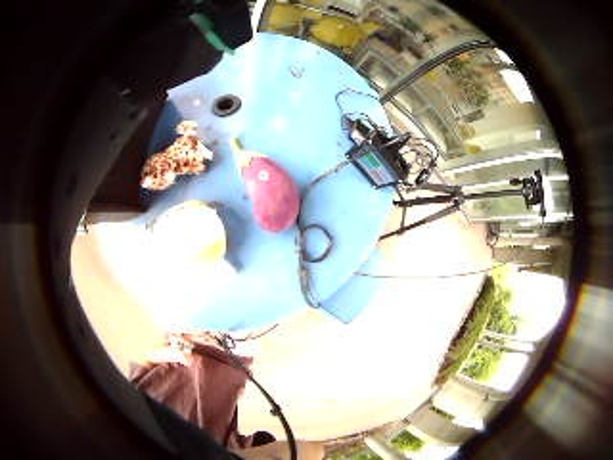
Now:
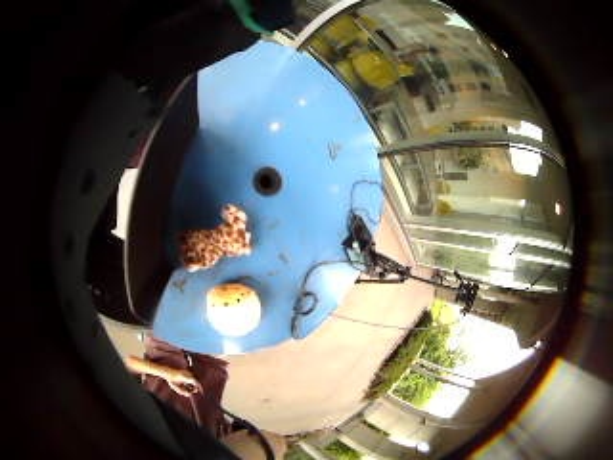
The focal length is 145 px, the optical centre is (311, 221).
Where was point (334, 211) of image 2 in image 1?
[321, 119]
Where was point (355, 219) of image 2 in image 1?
[353, 123]
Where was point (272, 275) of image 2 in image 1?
[249, 198]
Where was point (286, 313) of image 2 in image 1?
[288, 261]
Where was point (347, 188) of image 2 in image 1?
[330, 99]
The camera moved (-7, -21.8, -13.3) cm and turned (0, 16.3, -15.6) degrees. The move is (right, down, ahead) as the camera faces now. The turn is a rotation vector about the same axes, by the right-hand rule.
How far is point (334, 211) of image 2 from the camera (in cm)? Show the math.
In image 1: (321, 119)
Lens distortion: too large to triangulate
Depth by eye ≈ 44.1 cm
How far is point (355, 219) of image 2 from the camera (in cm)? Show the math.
In image 1: (353, 123)
Lens distortion: too large to triangulate
Depth by eye ≈ 48.4 cm
